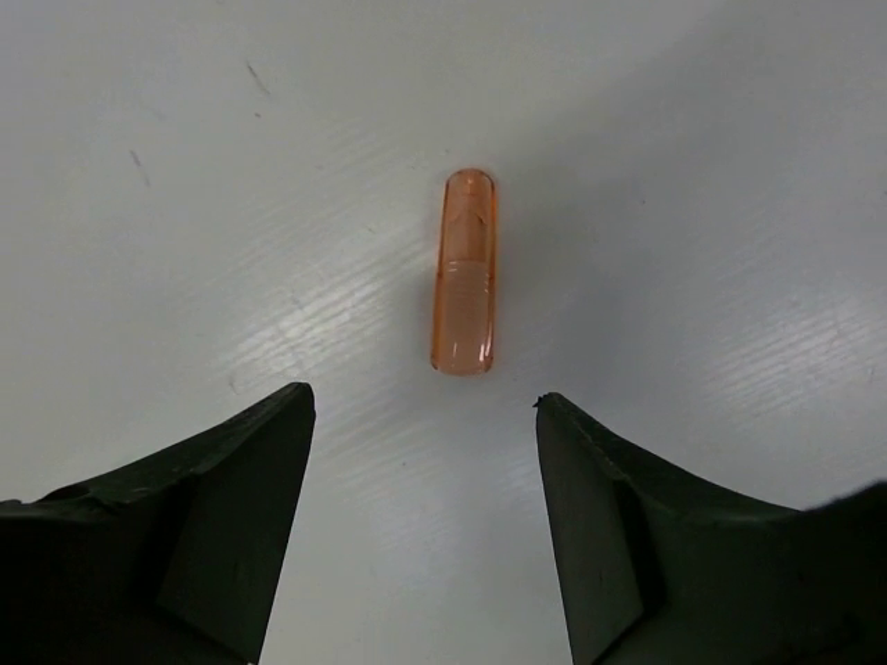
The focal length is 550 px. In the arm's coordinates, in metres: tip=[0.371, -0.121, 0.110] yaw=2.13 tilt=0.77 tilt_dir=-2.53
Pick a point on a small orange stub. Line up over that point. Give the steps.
Small orange stub: at (467, 272)
Going straight down, the gripper lands at: (438, 353)
Error right in the image ≈ 0.011 m
Error up in the image ≈ 0.035 m
Image right, in the arm's axes = (cos(yaw), sin(yaw)) = (cos(2.13), sin(2.13)) = (-0.531, 0.848)
Image up, in the arm's axes = (-sin(yaw), cos(yaw)) = (-0.848, -0.531)
Move = error right · image right + error up · image up = 0.011 · (-0.531, 0.848) + 0.035 · (-0.848, -0.531) = (-0.036, -0.009) m
Goal = tip + move = (0.371, -0.121) + (-0.036, -0.009) = (0.335, -0.130) m
Distance to move = √((-0.036)² + (-0.009)²) = 0.037 m
Lined up before moving (within 0.02 m)? 0.037 ≥ 0.02, so no
